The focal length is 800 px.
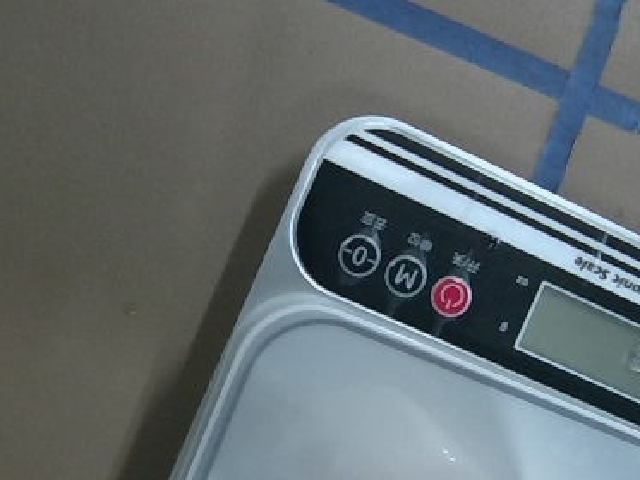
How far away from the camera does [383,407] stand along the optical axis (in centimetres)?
21.1

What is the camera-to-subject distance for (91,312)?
232 mm

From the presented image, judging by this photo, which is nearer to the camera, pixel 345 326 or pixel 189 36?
pixel 345 326

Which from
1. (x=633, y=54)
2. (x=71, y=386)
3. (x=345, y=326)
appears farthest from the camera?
(x=633, y=54)

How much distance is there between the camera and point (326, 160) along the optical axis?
22.4 centimetres

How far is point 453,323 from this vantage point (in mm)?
228

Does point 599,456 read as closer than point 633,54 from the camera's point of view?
Yes

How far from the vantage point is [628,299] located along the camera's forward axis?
9.24 inches

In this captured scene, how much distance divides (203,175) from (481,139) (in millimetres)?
86

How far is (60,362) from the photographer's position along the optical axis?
0.230 meters

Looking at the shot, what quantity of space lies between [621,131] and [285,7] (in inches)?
4.39

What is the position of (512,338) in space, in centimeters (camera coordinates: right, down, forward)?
(5.6, 2.9, 23.1)

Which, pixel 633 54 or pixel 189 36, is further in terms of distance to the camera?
pixel 633 54

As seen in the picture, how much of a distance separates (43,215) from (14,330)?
0.112 feet

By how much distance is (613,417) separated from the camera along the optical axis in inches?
9.00

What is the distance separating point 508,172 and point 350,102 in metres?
0.054

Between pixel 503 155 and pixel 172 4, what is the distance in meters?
0.108

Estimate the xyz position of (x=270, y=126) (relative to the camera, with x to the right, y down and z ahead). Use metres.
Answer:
(-0.015, -0.034, 0.239)

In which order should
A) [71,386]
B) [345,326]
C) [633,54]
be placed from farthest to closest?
[633,54]
[71,386]
[345,326]

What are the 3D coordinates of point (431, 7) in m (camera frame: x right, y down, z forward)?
(0.033, -0.070, 0.247)

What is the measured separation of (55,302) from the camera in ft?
0.755

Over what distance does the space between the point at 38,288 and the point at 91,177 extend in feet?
0.117

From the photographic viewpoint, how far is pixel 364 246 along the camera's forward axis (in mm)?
225
